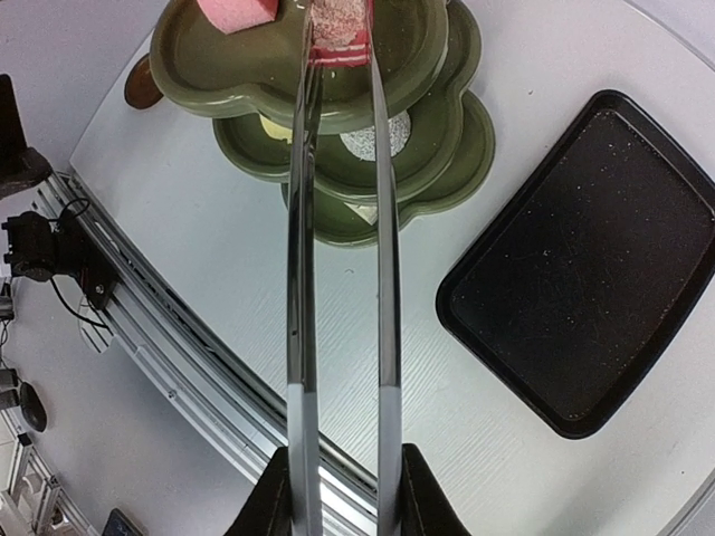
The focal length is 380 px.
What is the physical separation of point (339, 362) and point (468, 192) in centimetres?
23.3

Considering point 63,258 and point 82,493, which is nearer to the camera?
point 63,258

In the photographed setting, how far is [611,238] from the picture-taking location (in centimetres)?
35.4

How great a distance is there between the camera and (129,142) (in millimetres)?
524

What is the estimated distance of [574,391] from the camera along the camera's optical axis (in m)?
0.356

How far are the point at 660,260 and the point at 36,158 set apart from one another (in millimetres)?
556

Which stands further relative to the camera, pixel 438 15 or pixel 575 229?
pixel 575 229

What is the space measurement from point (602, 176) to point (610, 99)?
0.308ft

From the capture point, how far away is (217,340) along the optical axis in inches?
18.35

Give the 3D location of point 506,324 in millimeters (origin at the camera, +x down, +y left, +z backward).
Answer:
(59, -165, -380)

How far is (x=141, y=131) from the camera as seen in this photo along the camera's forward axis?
0.518 meters

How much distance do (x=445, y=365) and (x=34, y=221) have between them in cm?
56.2

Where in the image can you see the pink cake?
(240,10)

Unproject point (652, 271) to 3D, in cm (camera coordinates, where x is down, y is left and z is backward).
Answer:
(0.4, -34.0, -33.9)

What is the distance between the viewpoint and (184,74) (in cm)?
20.1

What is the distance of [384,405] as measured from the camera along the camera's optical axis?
3.21 inches

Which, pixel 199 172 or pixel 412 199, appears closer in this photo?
pixel 412 199

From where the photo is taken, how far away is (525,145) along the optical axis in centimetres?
38.3
